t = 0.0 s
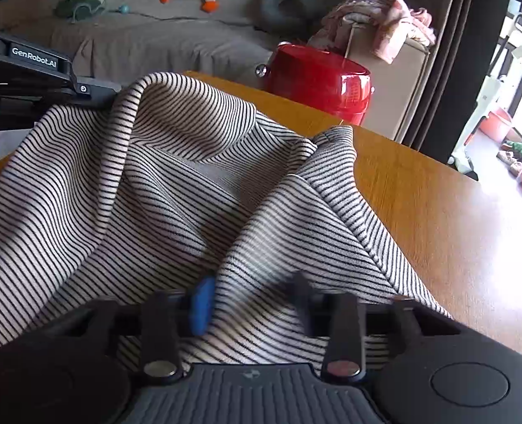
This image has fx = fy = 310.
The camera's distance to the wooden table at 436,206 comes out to 0.300 m.
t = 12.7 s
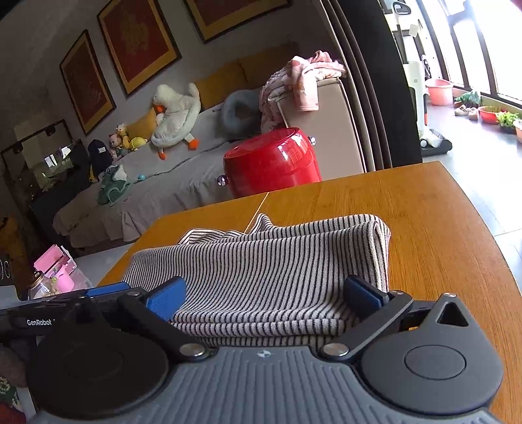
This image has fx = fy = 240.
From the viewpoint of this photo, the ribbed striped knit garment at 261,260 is 0.166 m away.
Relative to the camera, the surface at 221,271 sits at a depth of 0.172 m.
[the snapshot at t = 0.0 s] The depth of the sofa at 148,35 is 1.022 m.
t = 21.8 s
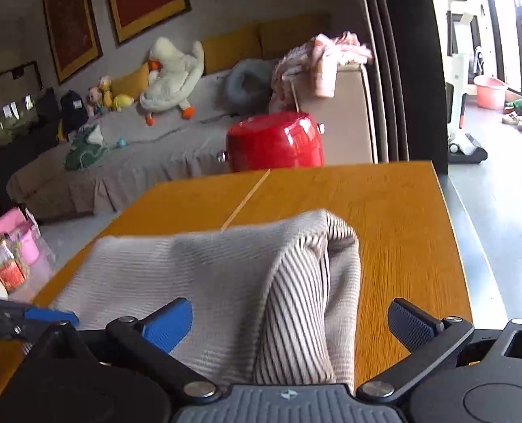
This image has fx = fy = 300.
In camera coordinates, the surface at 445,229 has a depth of 0.260 m.
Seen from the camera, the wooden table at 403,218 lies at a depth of 0.294 m.
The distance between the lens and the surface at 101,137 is 2.021 m.
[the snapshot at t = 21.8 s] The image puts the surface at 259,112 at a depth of 1.477 m.
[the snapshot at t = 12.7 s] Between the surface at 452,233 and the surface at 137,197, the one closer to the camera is the surface at 452,233.
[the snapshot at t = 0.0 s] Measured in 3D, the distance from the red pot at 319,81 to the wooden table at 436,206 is 0.388 m.
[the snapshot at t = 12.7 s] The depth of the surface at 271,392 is 0.043 m.
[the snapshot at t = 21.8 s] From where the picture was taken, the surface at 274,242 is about 0.213 m away.
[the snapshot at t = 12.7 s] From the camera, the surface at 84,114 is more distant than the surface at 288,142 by 1.372 m.
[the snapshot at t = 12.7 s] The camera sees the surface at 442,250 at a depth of 0.154 m.
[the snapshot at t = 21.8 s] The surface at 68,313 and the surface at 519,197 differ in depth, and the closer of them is the surface at 68,313.
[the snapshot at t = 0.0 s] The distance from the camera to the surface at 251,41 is 1.058 m.
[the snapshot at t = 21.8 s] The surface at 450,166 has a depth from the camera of 1.479 m.
